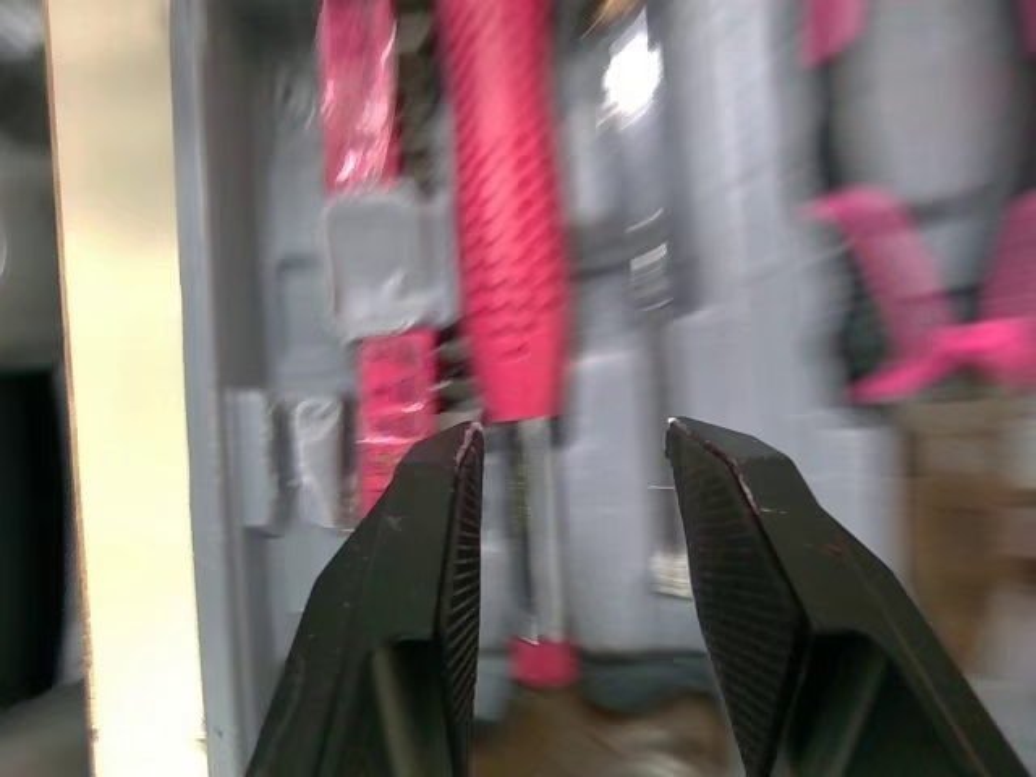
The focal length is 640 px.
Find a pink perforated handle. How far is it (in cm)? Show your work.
Location: (494, 41)
Edge pixels: (459, 211), (559, 205)
Span in the image = √((559 − 459)² + (211 − 205)²) = 100 px
Physical span ≈ 2.1 cm
Depth = focal length × physical span ÷ span in the image = 640 × 2.1 ÷ 100 = 13.4 cm
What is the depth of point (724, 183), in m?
0.127
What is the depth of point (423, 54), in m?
0.142
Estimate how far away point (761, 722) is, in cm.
6.6
